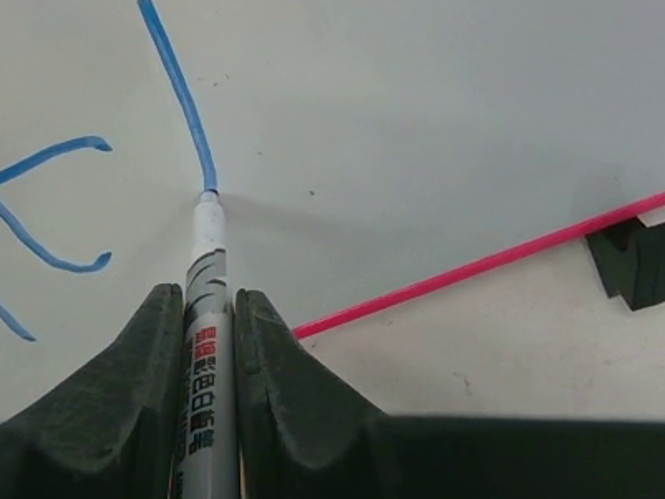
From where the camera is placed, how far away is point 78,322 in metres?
0.207

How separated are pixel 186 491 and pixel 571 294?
0.197m

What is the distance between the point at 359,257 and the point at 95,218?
0.261 ft

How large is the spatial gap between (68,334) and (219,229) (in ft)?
0.240

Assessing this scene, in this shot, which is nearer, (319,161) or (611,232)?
(319,161)

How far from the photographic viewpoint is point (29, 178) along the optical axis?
0.168 metres

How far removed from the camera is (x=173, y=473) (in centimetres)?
9.2

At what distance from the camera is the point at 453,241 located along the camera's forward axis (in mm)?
226

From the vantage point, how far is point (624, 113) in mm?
210

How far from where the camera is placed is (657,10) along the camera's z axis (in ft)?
0.618

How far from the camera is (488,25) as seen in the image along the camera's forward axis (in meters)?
0.176

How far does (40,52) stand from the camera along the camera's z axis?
14.7 cm

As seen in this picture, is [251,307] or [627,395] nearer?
[251,307]

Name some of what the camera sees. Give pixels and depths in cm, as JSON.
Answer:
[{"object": "black clip", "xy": [635, 266], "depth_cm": 22.9}, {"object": "marker", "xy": [201, 392], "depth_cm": 10.8}]

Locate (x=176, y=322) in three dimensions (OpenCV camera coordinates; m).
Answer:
(-0.026, 0.012, 0.118)

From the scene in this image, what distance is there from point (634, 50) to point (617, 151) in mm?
33

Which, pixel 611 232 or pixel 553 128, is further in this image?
pixel 611 232

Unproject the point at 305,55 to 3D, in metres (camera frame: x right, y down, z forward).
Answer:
(-0.006, -0.045, 0.167)
